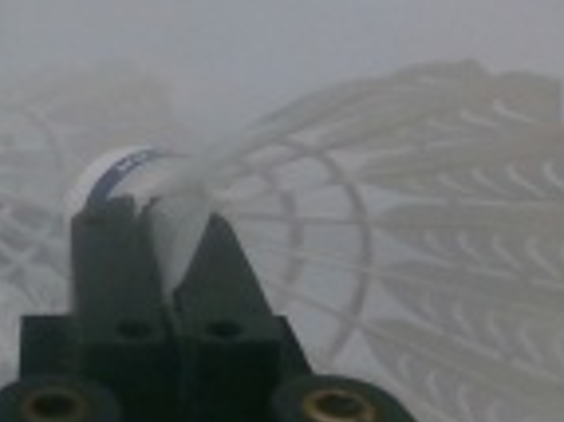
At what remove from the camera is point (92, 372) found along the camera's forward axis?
7.7 cm

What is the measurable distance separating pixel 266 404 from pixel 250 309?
0.041 feet

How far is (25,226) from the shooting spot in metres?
0.16

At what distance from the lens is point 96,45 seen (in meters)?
0.24

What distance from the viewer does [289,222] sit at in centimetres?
13.8

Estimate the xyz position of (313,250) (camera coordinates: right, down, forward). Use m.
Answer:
(0.004, 0.006, 0.138)

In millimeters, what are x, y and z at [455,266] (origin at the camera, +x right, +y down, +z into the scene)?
(24, 8, 137)

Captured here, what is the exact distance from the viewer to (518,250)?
0.14 metres

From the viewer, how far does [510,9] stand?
23.6 centimetres

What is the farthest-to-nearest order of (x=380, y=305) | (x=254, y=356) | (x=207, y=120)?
(x=207, y=120), (x=380, y=305), (x=254, y=356)

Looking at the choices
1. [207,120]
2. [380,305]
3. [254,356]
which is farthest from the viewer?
[207,120]

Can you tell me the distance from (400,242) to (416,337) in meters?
0.01

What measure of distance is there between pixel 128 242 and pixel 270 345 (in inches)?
1.16

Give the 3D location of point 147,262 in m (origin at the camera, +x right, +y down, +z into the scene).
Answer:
(-0.015, 0.006, 0.095)

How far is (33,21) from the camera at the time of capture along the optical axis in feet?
0.83

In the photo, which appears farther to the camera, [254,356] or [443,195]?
[443,195]

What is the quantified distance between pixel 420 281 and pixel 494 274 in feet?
0.03

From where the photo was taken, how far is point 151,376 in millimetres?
78

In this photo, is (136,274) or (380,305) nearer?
(136,274)

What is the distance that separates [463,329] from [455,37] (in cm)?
11.4

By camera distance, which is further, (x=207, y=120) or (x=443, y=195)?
(x=207, y=120)

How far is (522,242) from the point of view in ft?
0.45

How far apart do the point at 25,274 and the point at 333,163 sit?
61 mm
